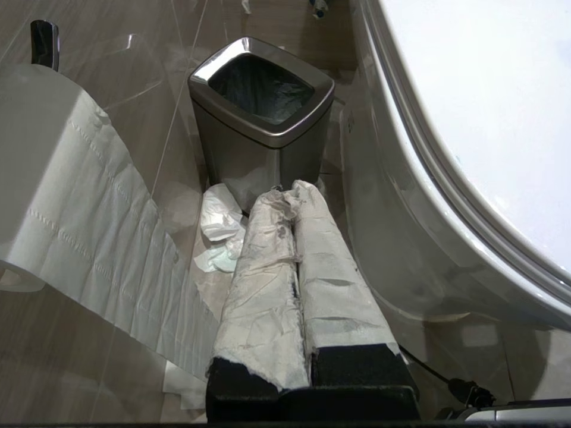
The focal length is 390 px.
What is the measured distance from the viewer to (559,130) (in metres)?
0.396

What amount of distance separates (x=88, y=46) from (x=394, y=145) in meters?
0.334

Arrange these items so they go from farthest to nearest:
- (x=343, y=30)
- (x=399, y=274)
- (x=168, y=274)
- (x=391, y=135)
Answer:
(x=343, y=30) > (x=399, y=274) > (x=391, y=135) > (x=168, y=274)

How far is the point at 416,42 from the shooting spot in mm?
460

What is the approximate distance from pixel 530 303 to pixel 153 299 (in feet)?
1.069

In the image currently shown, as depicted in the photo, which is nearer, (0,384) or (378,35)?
(0,384)

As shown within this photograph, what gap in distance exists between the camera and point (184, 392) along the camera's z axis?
640 millimetres

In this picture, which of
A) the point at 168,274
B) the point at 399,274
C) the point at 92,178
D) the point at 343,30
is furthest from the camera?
the point at 343,30

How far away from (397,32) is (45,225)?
0.444 m

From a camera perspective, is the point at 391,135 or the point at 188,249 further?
the point at 188,249

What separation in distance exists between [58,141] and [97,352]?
315mm

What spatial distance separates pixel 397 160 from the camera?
44.6 centimetres

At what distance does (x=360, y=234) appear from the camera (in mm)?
763

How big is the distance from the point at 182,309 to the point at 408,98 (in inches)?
12.72

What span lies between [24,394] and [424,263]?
452 millimetres

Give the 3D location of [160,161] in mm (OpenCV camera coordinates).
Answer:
(-192, -80, 583)

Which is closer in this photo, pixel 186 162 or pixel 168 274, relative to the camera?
pixel 168 274

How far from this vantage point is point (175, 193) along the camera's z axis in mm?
669

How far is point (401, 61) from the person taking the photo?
1.463 feet

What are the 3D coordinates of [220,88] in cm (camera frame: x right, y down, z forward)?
(-11.6, -22.5, 69.0)

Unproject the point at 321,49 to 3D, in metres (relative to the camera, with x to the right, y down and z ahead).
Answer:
(0.095, -0.436, 1.043)

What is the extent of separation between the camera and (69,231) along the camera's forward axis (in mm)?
181

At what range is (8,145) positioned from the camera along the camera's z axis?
164 mm
